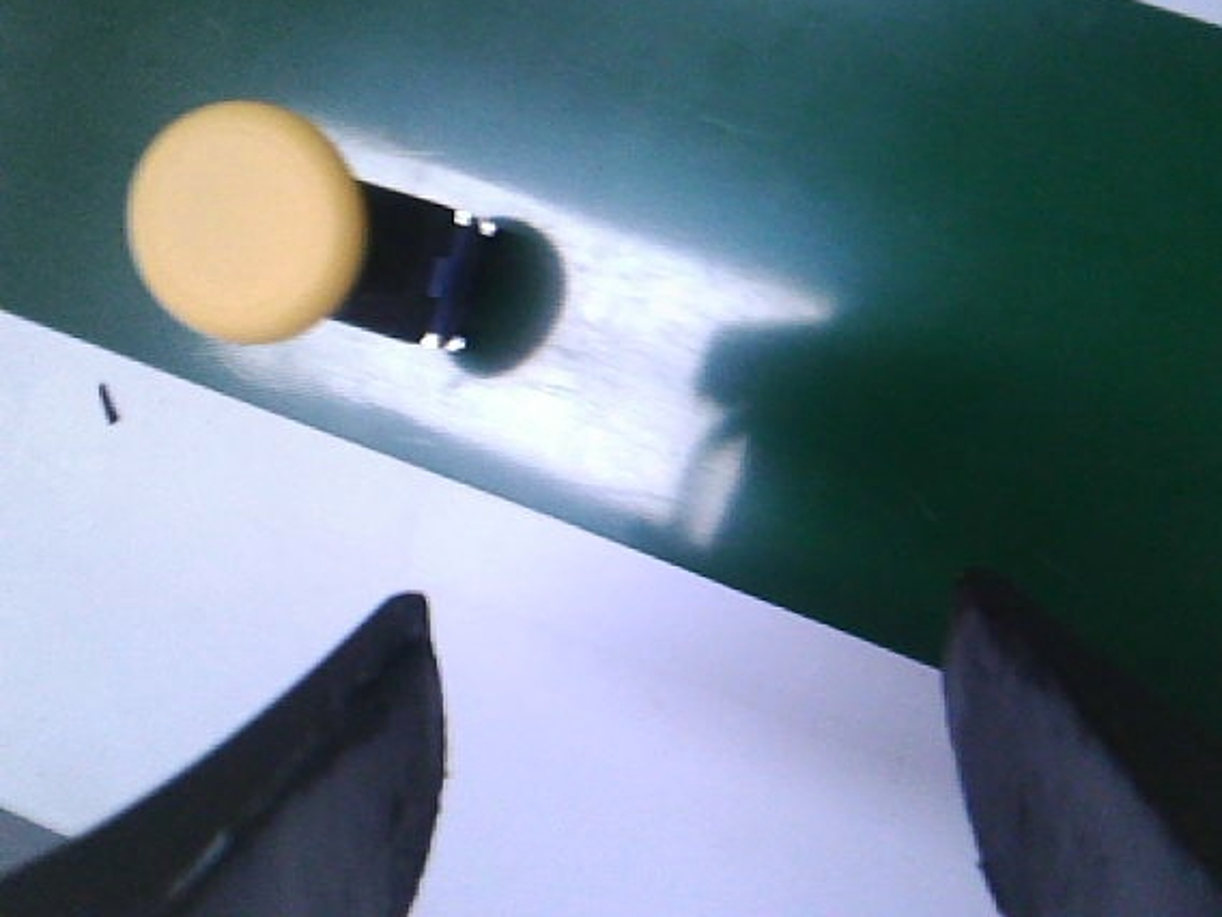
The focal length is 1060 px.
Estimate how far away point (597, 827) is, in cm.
31.0
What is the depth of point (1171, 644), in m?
0.223
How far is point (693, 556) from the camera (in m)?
0.234
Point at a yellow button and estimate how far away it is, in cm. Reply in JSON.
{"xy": [246, 205], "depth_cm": 15.8}
